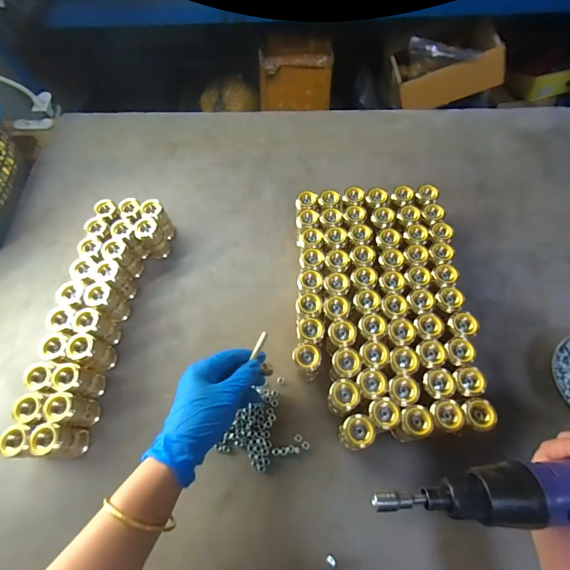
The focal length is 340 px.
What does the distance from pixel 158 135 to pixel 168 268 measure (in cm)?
27.4

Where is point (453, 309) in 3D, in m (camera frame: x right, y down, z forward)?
(0.202, 0.029, 0.404)

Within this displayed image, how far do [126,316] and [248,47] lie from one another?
134.2 centimetres

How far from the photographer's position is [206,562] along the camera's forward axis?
0.344m

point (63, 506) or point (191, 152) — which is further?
point (191, 152)

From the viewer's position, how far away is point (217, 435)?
31.9 cm

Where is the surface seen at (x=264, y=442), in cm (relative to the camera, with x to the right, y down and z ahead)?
(-2.3, 18.2, 38.9)

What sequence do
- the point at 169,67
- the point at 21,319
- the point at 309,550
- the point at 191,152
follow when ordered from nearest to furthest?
the point at 309,550, the point at 21,319, the point at 191,152, the point at 169,67

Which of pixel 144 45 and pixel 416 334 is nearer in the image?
pixel 416 334

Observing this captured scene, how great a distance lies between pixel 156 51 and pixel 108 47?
0.191 meters

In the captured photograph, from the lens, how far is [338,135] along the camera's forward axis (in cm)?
60.9

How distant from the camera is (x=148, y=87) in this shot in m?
1.511

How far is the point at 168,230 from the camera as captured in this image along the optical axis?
19.90 inches

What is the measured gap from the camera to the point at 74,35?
122.2 cm

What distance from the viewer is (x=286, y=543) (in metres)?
0.349

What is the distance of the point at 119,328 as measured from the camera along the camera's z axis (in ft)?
1.514

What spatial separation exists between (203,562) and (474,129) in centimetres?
75.6

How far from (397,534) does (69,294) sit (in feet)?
1.529

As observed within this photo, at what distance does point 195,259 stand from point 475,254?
1.360ft

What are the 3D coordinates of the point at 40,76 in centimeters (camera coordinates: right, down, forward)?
(-86.6, -73.7, 119.4)

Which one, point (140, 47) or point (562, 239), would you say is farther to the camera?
point (140, 47)

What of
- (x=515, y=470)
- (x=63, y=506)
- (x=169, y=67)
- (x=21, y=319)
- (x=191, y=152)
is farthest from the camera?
(x=169, y=67)

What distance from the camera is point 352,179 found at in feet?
1.855
